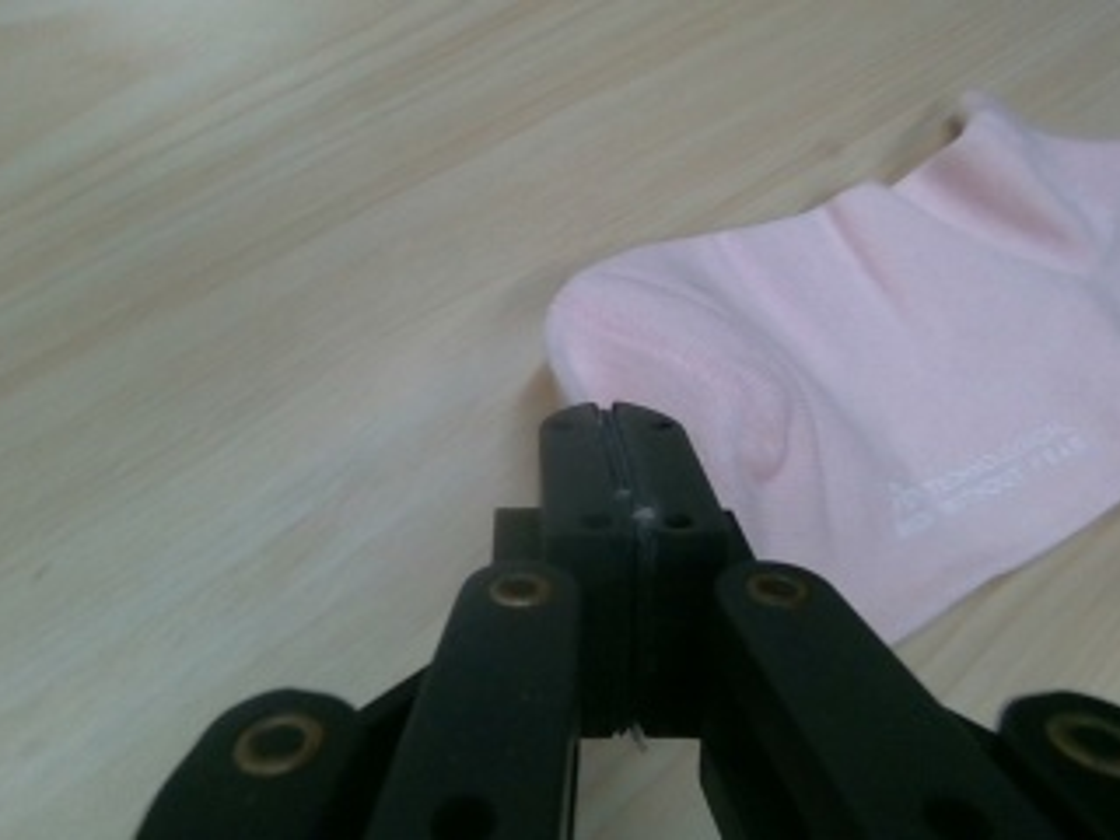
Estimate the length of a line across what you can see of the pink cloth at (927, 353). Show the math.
True size ≈ 8.3 cm
Edges: (841, 193), (1035, 554)
Size in pixels = √((1035 − 841)² + (554 − 193)²) = 410 px
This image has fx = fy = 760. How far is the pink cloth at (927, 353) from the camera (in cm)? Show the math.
Distance from the camera = focal length × true size / size in pixels = 760 × 8.3 / 410 = 15.4 cm
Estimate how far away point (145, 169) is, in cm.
14.0
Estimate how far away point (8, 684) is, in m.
0.107
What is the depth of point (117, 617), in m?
0.112
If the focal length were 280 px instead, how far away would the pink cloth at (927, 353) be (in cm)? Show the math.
Distance from the camera = focal length × true size / size in pixels = 280 × 8.3 / 410 = 5.7 cm
